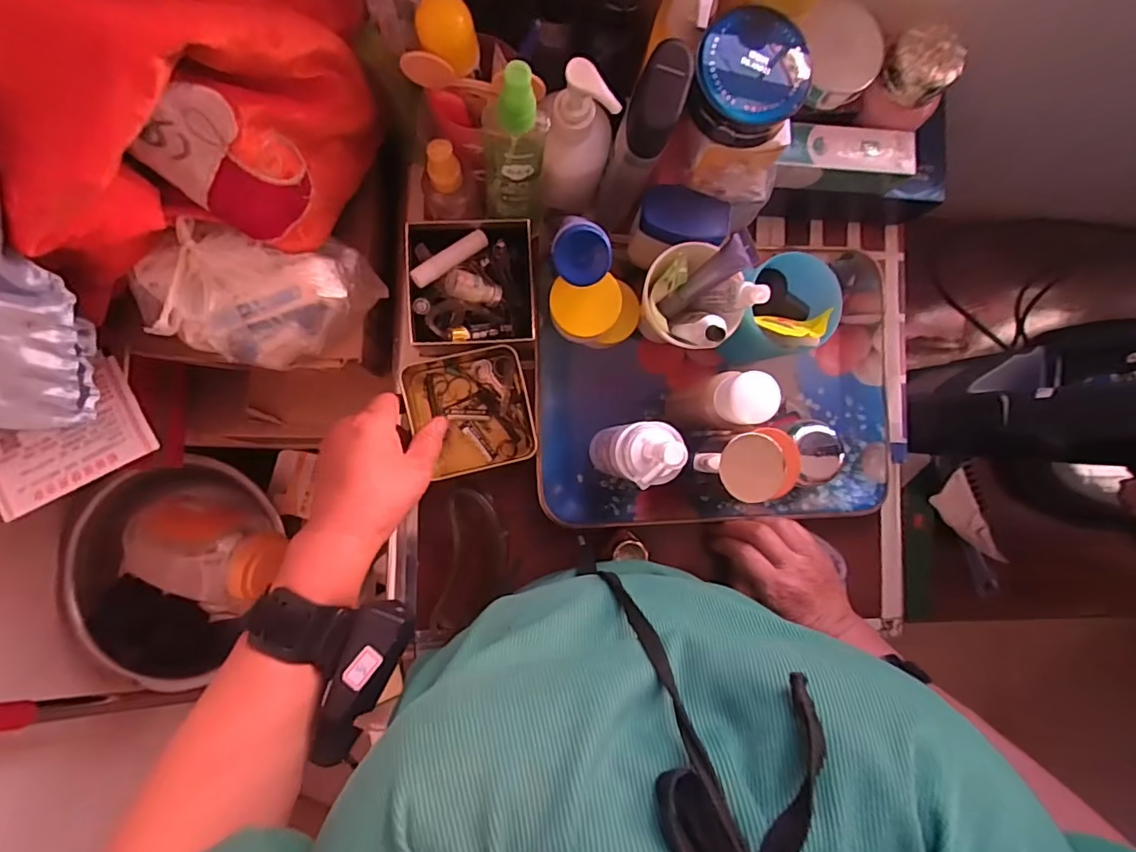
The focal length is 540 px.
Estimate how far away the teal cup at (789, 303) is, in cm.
44.7
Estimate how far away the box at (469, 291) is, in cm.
44.6
